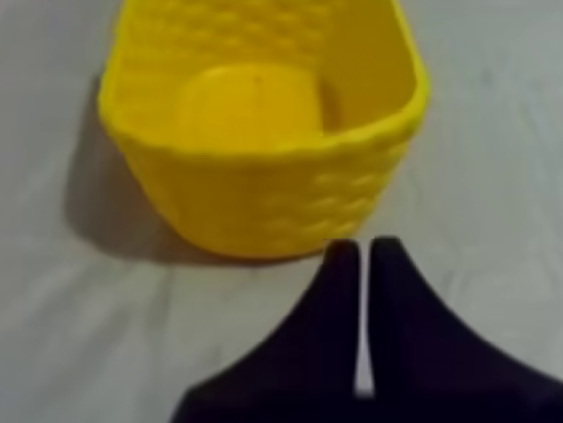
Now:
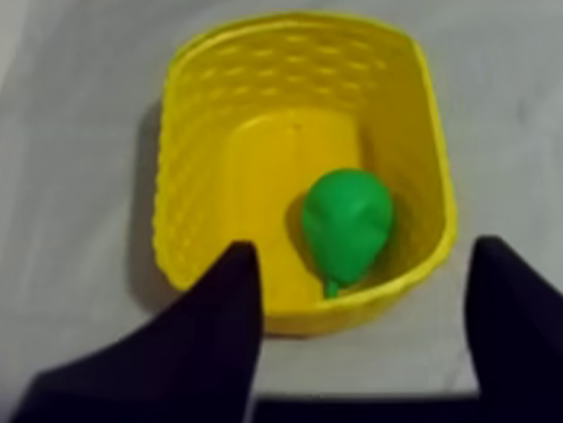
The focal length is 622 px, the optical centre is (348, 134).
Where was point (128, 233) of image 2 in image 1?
[70, 166]
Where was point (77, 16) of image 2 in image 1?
out of view
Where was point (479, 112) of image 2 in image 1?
[442, 75]
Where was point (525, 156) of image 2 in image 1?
[493, 110]
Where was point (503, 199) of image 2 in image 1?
[474, 144]
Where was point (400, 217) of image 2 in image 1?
hidden
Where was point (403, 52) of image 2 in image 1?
out of view
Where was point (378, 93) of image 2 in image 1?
[341, 36]
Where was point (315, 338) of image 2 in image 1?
[273, 265]
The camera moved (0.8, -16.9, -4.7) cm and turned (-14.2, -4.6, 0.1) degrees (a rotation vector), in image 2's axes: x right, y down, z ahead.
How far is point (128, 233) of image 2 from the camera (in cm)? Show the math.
Match in image 1: (70, 166)
Lens distortion: too large to triangulate
Estimated depth ≈ 49.5 cm
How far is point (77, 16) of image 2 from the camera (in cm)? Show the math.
Match in image 1: out of view, so can't triangulate
Estimated depth ≈ 62.9 cm
